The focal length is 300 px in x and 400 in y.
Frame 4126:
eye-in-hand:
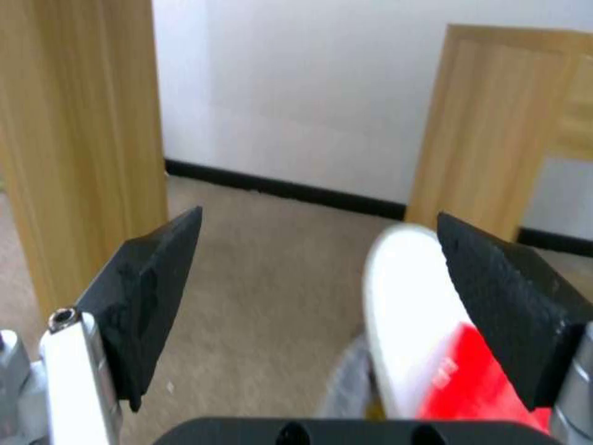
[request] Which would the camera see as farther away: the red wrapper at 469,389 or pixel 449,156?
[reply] Pixel 449,156.
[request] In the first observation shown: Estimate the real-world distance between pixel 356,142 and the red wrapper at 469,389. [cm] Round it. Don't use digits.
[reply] Eighty-five centimetres.
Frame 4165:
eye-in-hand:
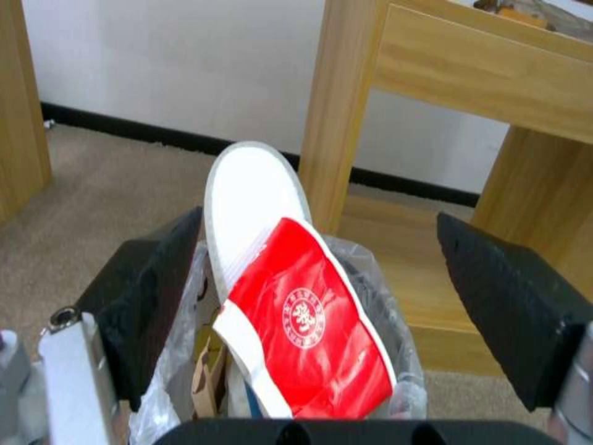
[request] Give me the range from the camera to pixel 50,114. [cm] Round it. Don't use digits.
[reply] One hundred centimetres.
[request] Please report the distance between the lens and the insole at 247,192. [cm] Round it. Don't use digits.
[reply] Thirty-one centimetres.
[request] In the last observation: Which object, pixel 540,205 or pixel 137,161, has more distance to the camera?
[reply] Pixel 137,161.
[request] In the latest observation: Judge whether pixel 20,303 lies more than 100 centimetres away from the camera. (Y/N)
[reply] N.
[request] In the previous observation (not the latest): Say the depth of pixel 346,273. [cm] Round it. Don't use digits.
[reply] Eighty-two centimetres.
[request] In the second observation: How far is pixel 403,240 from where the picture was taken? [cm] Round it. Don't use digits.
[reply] Seventy-four centimetres.
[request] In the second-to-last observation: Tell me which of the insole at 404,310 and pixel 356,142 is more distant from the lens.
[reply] Pixel 356,142.
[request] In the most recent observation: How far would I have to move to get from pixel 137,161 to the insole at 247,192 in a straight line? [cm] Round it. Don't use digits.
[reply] Eighty centimetres.
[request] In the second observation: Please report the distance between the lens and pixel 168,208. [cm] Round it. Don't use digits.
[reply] Eighty-two centimetres.
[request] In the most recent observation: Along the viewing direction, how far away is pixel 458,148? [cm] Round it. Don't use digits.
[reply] One hundred sixteen centimetres.
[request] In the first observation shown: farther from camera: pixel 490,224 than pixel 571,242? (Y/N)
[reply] N.
